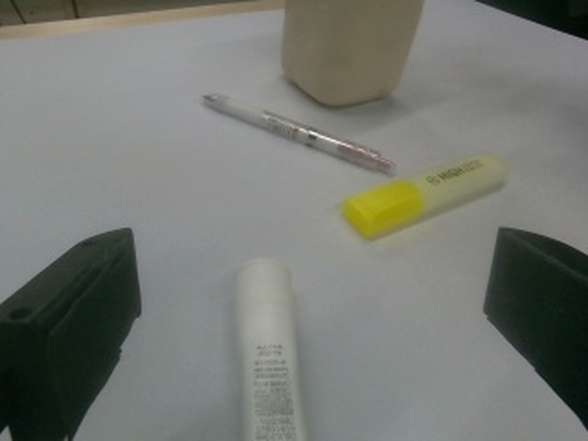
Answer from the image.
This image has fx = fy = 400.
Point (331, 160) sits 26.3 cm from the camera.
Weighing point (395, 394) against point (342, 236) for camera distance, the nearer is point (395, 394).
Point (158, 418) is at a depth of 13.8 cm.
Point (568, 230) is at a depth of 24.2 cm.
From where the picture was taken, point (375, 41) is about 27.9 cm away.
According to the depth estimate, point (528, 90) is 38.6 cm from the camera.
